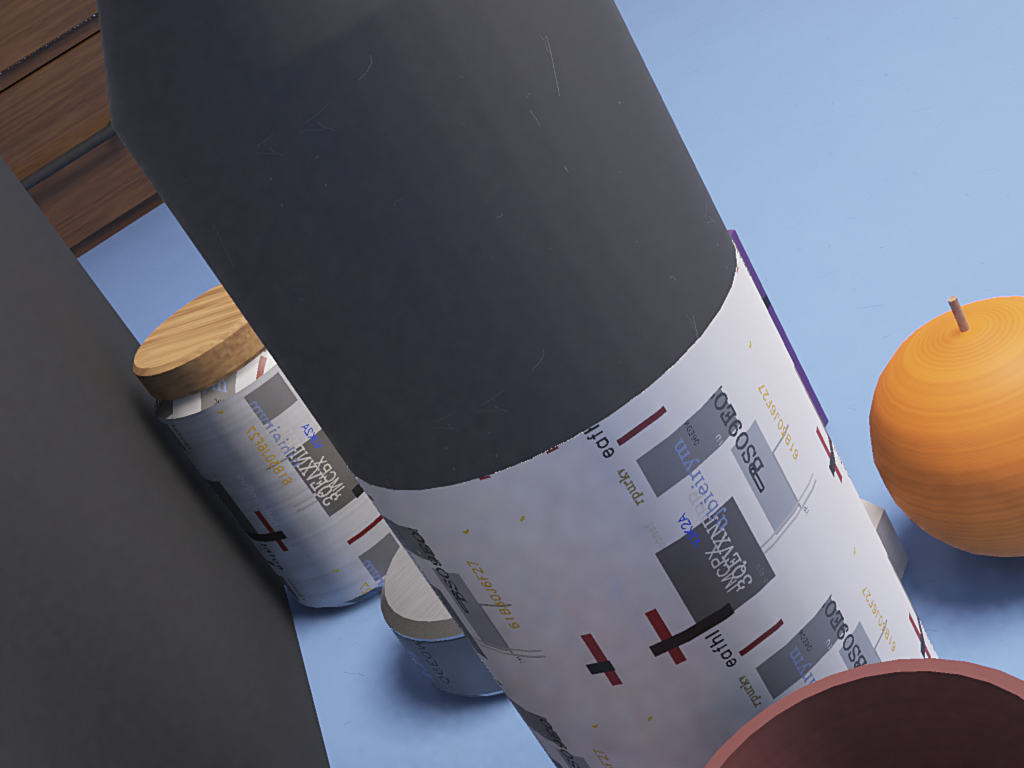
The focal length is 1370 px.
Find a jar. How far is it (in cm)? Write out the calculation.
Pixel: (264, 453)
Endpoints: (168, 319), (362, 599)
Apparent size = √((362 − 168)² + (599 − 319)²) = 341 px
Real size ≈ 13.2 cm
Distance = focal length × real size / apparent size = 1370 × 13.2 / 341 = 53.0 cm
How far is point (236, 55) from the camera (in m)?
0.20
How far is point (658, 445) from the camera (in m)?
0.24
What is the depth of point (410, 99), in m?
0.21
